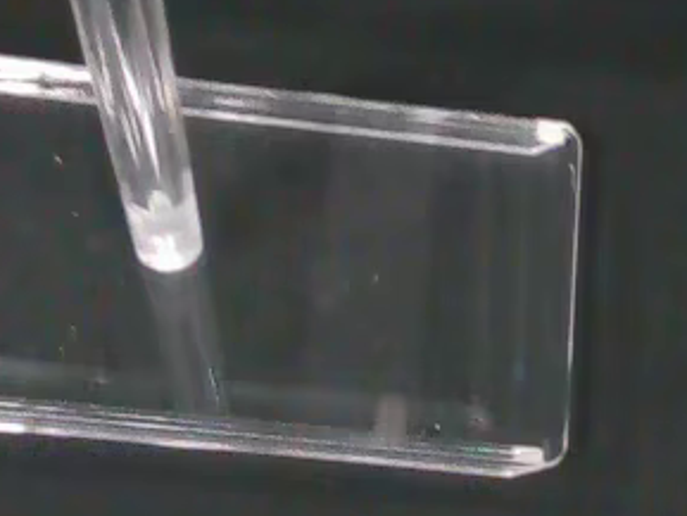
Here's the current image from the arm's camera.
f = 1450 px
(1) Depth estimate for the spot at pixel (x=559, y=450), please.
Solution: I'd estimate 13.4 inches.
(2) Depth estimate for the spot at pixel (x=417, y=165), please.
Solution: I'd estimate 14.8 inches.
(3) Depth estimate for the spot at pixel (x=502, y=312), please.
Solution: I'd estimate 14.0 inches.
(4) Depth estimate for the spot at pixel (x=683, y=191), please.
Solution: I'd estimate 14.8 inches.
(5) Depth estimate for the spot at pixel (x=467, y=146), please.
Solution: I'd estimate 14.9 inches.
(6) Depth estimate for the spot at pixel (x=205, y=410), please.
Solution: I'd estimate 13.5 inches.
